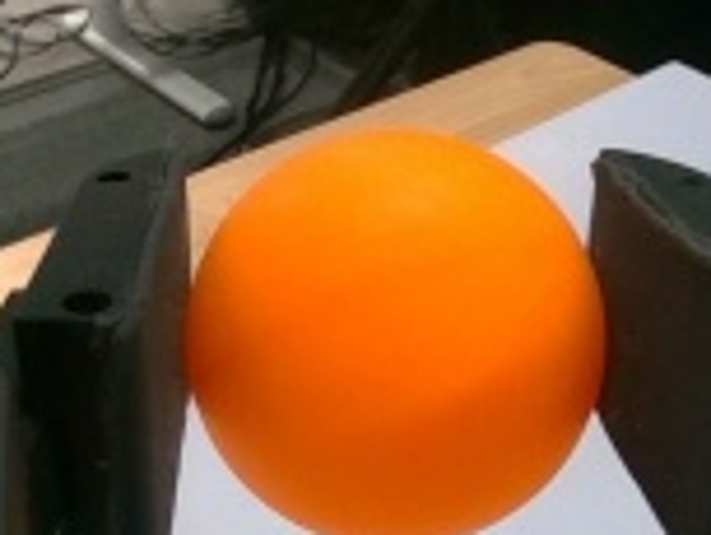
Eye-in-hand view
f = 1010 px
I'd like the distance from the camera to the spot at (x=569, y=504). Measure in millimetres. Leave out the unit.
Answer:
380
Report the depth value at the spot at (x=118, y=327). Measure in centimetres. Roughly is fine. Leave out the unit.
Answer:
8
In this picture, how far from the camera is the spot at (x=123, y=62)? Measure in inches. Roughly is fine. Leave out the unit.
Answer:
82
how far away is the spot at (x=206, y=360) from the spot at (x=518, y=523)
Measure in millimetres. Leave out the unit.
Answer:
288
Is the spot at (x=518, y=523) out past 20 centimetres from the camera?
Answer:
Yes.
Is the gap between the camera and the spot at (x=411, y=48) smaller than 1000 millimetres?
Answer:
No.
